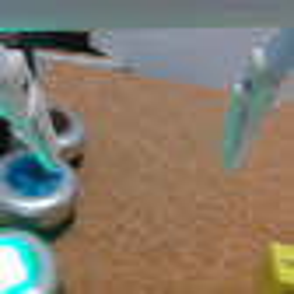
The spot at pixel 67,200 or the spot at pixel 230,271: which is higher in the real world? The spot at pixel 67,200.
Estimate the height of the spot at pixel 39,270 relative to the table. About 36mm.
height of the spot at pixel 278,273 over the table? About 30mm.
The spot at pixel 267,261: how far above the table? About 18mm.
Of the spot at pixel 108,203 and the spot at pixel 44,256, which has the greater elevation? The spot at pixel 44,256.
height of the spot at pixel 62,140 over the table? About 38mm.
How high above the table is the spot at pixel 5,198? About 38mm.
